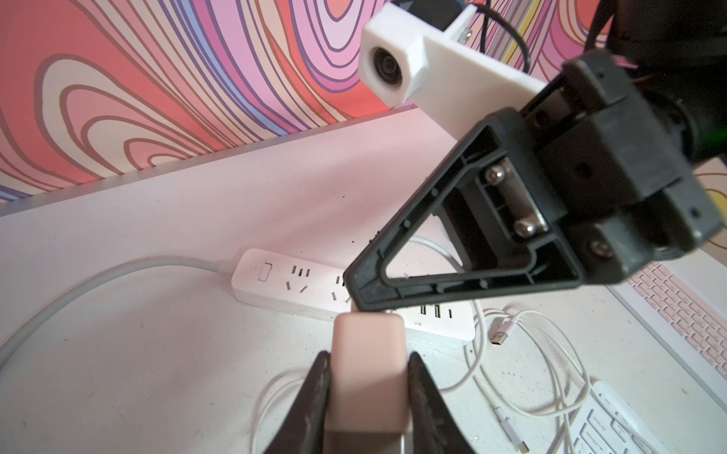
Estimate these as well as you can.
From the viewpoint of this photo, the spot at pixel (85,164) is 27.8 cm away.
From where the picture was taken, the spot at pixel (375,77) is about 14.0 cm away.
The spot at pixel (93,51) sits 23.4 cm from the camera.
